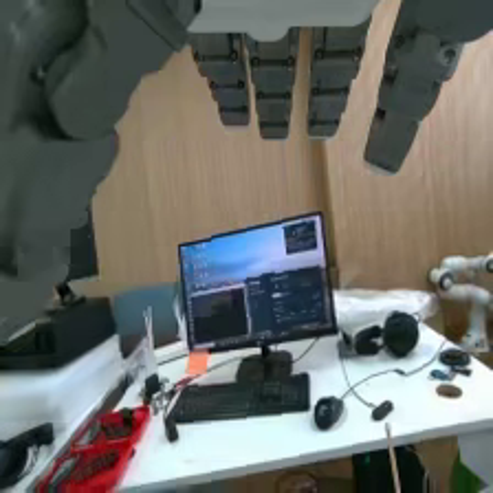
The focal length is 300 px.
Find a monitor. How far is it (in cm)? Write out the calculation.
Location: (258, 289)
Edge pixels: (184, 293), (328, 273)
Size in the image = √((328 − 184)² + (293 − 273)²) = 145 px
True size ≈ 52.8 cm
Depth = focal length × true size / size in the image = 300 × 52.8 / 145 = 109.2 cm
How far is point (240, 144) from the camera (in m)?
2.78
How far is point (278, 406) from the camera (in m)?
0.86
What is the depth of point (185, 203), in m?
2.83
